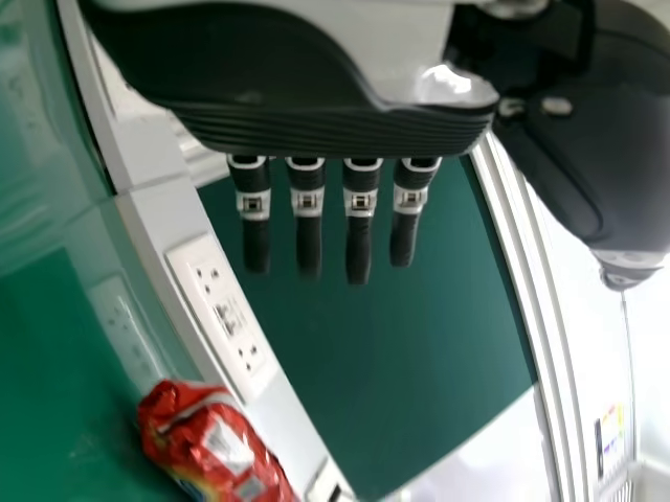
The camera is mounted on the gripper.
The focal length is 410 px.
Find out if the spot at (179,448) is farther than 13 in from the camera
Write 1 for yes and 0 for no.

0

